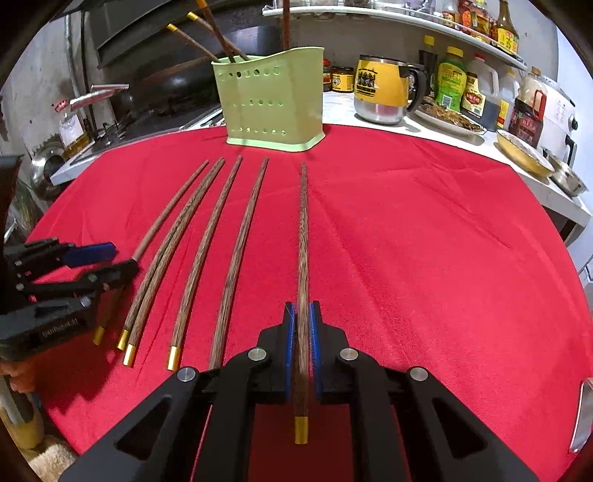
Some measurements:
The camera is separated from the yellow mug near (382, 89) by 29.5 cm.
The camera's distance to the green perforated holder near (274, 108) comes out to 23.5 cm.
From the lens, the point at (355, 338) is about 12.3 cm away.
The distance from the yellow mug near (382, 89) to the point at (402, 80) is 4.5 cm.
